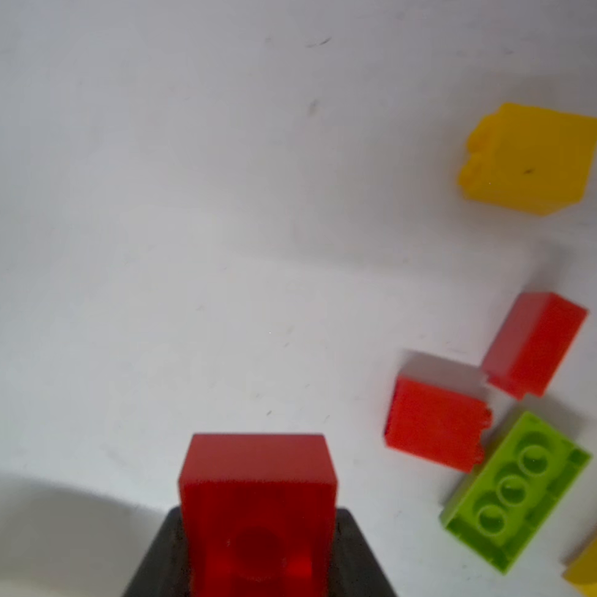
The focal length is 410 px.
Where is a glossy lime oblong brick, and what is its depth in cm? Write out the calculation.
Location: (497, 510)
Edge pixels: (470, 547), (556, 430)
Size in pixels = sqrt((556 - 470)**2 + (547 - 430)**2) = 145 px
Actual size ~ 6.3 cm
Distance from the camera = focal length * actual size / size in pixels = 410 * 6.3 / 145 = 17.8 cm
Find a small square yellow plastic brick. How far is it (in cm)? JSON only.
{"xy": [525, 171], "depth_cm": 16.9}
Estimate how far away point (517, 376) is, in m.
0.168
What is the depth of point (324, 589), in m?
0.080
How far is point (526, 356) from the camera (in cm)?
16.8
